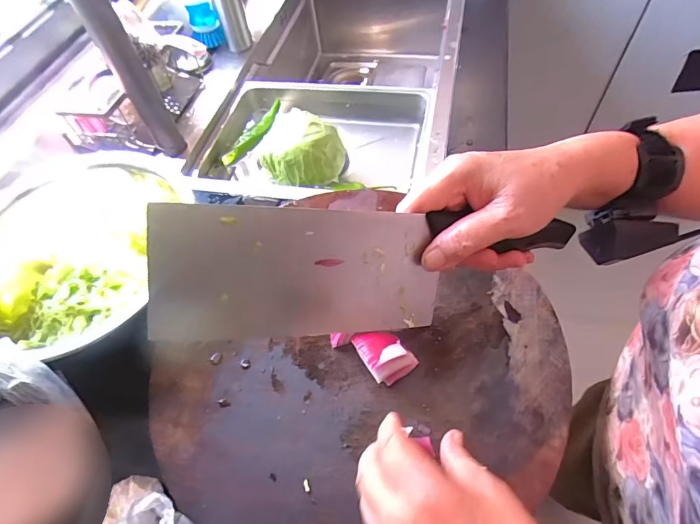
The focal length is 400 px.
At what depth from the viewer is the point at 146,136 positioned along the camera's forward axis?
609 millimetres

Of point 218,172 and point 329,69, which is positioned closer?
point 218,172

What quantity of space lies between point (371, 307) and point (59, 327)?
35.8 centimetres

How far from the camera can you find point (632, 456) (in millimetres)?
287

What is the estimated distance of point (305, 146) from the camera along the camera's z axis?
22.50 inches

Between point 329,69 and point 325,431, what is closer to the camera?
point 325,431

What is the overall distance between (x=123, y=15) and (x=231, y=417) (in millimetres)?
640

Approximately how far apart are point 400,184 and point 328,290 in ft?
1.843

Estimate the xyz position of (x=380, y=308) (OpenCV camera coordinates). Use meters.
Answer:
(0.021, 0.032, 0.272)

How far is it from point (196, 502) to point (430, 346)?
22.6 centimetres

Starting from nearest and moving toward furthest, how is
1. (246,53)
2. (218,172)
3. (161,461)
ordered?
(161,461)
(218,172)
(246,53)

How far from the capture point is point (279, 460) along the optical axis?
1.048 ft

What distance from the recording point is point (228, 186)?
565mm

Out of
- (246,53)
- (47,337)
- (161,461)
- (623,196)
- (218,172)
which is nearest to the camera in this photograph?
(623,196)

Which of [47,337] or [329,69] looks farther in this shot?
[329,69]

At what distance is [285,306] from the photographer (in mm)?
248

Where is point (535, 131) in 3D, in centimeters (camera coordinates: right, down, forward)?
(58.4, -41.2, 126.4)

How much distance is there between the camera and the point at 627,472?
0.293 metres

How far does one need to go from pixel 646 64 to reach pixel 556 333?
3.403 feet

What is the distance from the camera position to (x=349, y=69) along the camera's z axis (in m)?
1.129

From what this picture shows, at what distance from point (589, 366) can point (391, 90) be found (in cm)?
68.0

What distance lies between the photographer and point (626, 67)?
1.053 m

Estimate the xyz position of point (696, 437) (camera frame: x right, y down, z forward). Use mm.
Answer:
(166, 84, 192)
